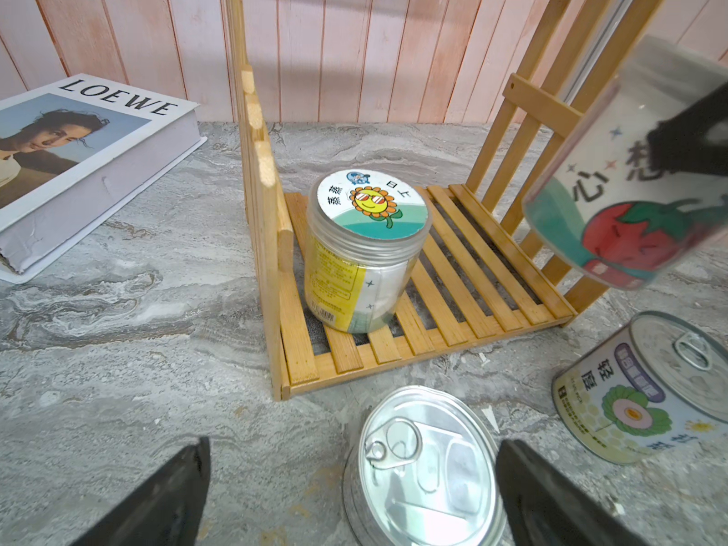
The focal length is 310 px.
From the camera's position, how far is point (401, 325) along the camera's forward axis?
0.817 feet

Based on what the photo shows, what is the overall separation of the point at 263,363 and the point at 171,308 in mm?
90

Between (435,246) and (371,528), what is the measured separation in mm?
236

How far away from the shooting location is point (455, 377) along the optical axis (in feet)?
0.823

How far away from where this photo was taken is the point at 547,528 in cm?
7.5

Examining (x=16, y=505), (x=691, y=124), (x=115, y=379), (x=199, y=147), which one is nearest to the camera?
(x=691, y=124)

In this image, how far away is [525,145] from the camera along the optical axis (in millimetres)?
329

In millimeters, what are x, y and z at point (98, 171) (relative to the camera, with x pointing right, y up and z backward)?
(-245, 88, -275)

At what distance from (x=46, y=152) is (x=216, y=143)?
17.7 centimetres

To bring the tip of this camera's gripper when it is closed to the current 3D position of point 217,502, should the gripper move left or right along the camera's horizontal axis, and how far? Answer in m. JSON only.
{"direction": "left", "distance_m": 0.080}

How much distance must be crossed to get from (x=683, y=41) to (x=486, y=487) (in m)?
0.778

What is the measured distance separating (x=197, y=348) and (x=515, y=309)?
10.73 inches

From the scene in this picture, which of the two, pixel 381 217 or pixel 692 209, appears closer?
pixel 692 209

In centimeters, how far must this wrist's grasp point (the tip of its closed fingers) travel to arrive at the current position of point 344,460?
11.9

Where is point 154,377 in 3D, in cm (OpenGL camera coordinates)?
(-14.6, -6.8, -20.7)

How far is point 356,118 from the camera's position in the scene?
1.869 ft

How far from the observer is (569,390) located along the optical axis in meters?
0.242

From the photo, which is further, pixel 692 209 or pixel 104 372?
pixel 104 372

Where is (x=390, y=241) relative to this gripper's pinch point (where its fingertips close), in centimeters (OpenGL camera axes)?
(1.9, 6.9, -8.5)

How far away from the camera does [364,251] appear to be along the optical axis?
17.9 cm

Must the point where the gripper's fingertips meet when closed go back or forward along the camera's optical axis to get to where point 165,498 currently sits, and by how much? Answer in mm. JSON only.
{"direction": "back", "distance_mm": 22}

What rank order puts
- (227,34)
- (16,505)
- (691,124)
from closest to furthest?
(691,124), (16,505), (227,34)

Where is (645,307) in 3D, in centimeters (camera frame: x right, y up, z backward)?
(31.7, -3.7, -35.7)

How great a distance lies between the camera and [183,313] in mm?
242

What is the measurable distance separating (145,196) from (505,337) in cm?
38.5

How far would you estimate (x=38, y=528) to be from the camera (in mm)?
148

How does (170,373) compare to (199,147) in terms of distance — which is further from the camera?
(199,147)
